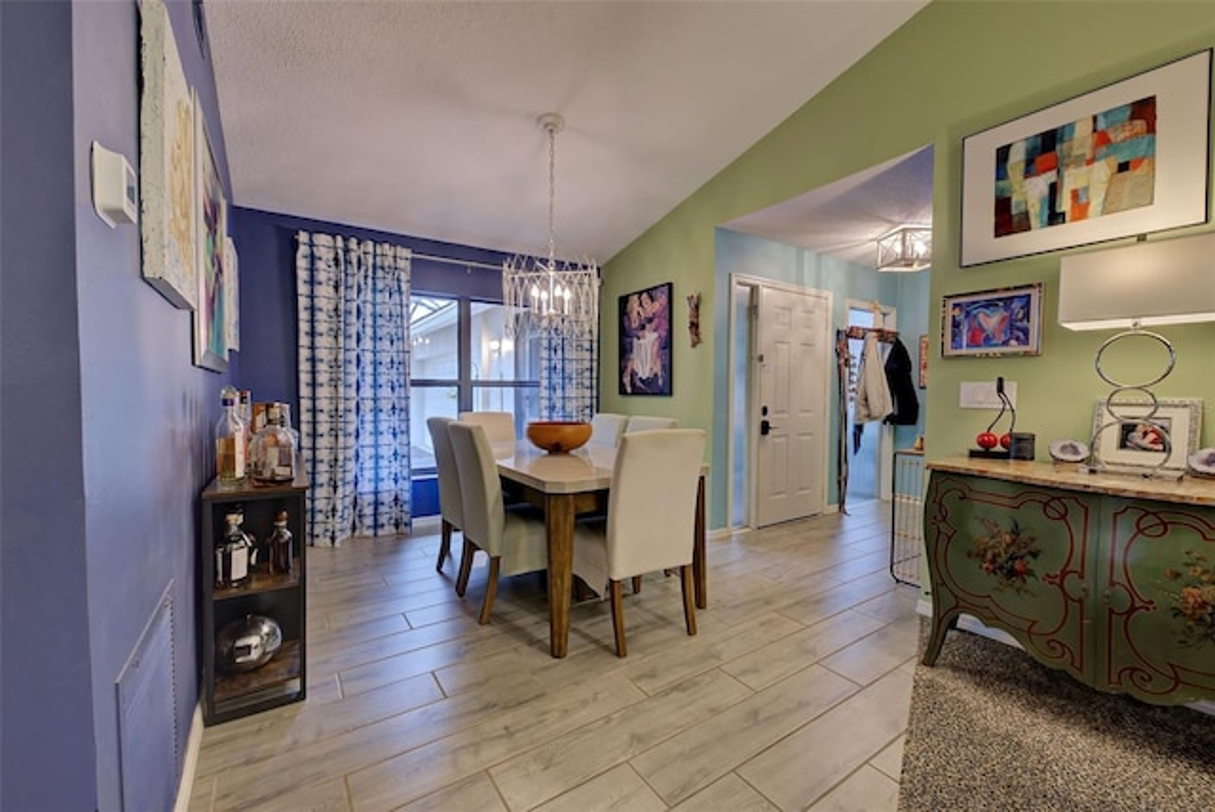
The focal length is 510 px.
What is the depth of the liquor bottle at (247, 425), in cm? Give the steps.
Edges: (242, 389), (248, 470)
Actual size ≈ 31.3 cm
Size in the image = √((248 - 242)² + (470 - 389)²) = 81 px
Distance from the camera = focal length × actual size / size in the image = 510 × 31.3 / 81 = 197.1 cm
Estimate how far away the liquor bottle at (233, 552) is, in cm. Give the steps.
Edges: (234, 508), (236, 586)
Actual size ≈ 26.8 cm
Size in the image = √((236 - 234)² + (586 - 508)²) = 78 px
Distance from the camera = focal length × actual size / size in the image = 510 × 26.8 / 78 = 175.2 cm
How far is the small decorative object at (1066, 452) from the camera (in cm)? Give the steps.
Edges: (1049, 451), (1089, 451)
Actual size ≈ 16.2 cm
Size in the image = 1089 - 1049 = 40 px
Distance from the camera = focal length × actual size / size in the image = 510 × 16.2 / 40 = 206.6 cm
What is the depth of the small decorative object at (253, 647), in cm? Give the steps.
Edges: (215, 642), (282, 642)
Actual size ≈ 24.1 cm
Size in the image = 282 - 215 = 67 px
Distance from the camera = focal length × actual size / size in the image = 510 × 24.1 / 67 = 183.4 cm
